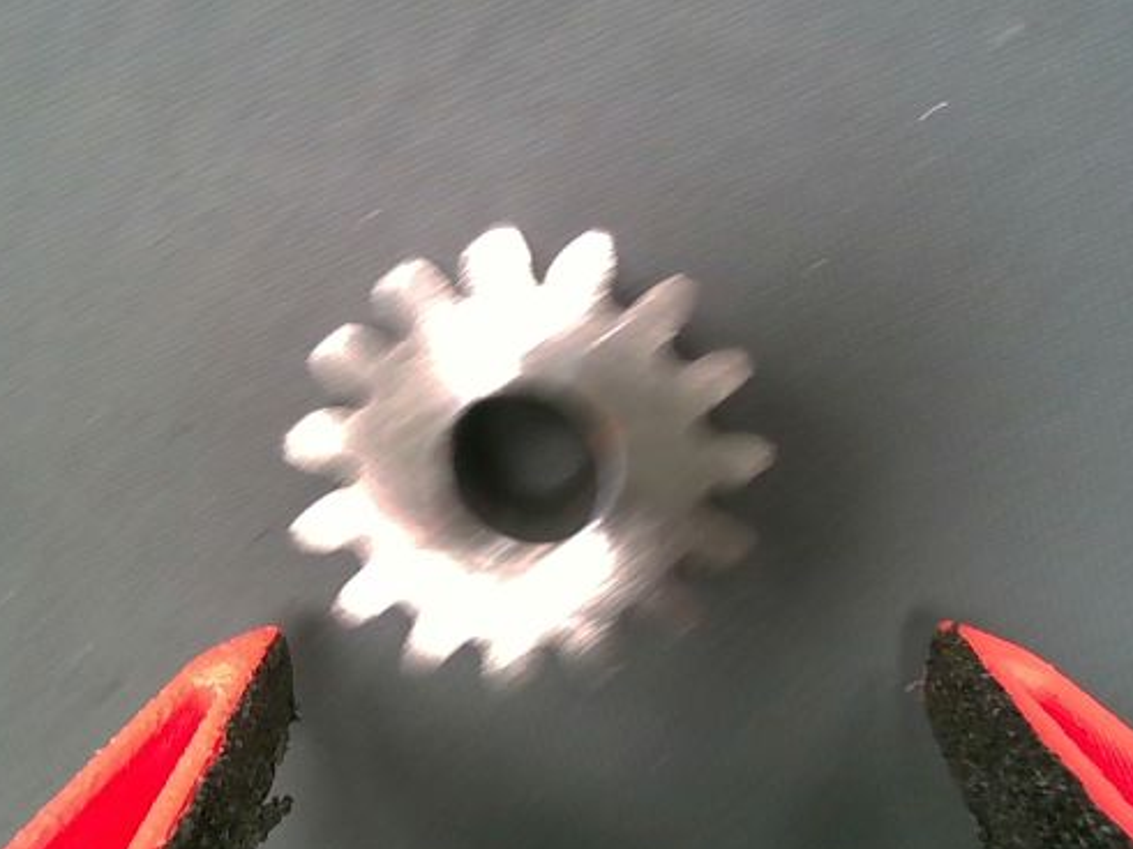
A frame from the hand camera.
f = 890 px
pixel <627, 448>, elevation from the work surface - 2.3cm
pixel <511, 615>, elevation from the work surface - 2.3cm
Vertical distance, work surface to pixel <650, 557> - 2.3cm
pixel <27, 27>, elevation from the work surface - 0.0cm
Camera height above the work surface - 10.2cm
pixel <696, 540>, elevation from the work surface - 2.3cm
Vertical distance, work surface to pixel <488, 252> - 2.3cm
